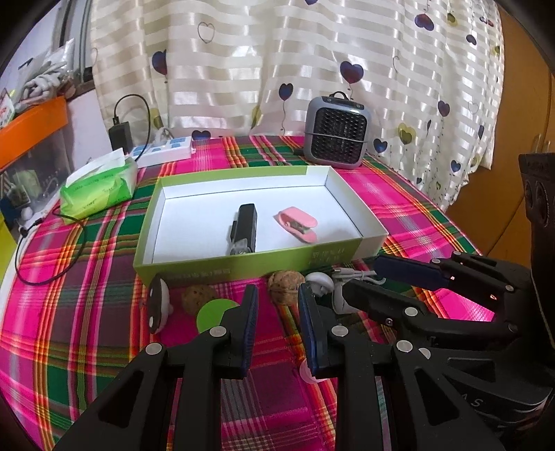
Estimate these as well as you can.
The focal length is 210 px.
Seen from the camera, which is farther off, the walnut seen at (285, 287) or the spot at (413, 292)?
Answer: The spot at (413, 292).
The spot at (208, 183) is how far from the camera? Roughly is fine.
Answer: About 10 inches.
How far from the walnut seen at (285, 287) is the spot at (201, 324)? Roughly is fine.
Answer: About 3 inches.
Judging by depth only, is the spot at (346, 315) nearer to the viewer than the spot at (255, 117)? Answer yes or no.
Answer: Yes.
